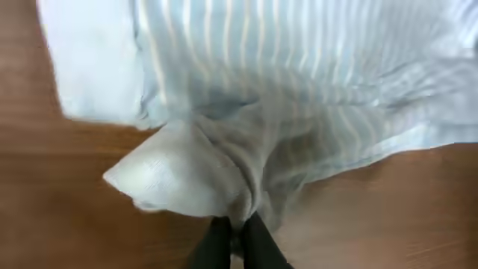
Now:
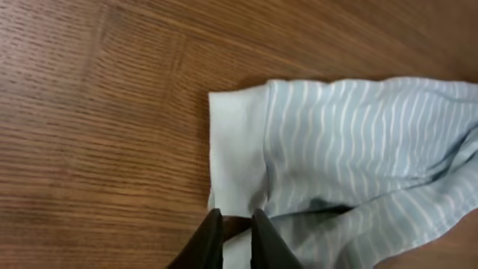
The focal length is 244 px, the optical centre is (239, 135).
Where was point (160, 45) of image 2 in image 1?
out of view
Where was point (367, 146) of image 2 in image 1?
[305, 32]
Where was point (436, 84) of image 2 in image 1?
out of view
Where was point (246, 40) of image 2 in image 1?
out of view
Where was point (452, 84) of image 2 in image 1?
out of view
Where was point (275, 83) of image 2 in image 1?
out of view
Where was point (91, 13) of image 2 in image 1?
out of view
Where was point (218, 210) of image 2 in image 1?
on the gripper
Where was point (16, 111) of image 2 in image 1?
out of view
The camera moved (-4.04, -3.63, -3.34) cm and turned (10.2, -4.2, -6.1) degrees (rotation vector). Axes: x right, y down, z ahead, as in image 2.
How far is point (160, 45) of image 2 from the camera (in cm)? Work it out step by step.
Match in image 1: out of view, so can't triangulate
Estimated depth ≈ 11.8 cm
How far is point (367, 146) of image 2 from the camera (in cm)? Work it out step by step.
Match in image 1: (305, 32)
Lens distortion: small
Corrected for the turn = (305, 32) rotated by (-10.2, 4.2, 6.1) degrees = (329, 86)
Parallax in y = 86 − 146 = -60 px
Pixels from centre = 86 − 135 = -49 px
Depth = (focal length × move down − pixels from centre × move ahead) ÷ parallax = (244 × (-3.63) − (-49) × (-3.34)) ÷ (-60) = (-885.72 − 163.66) ÷ (-60) = -1049.38 ÷ (-60) = 17.5 cm
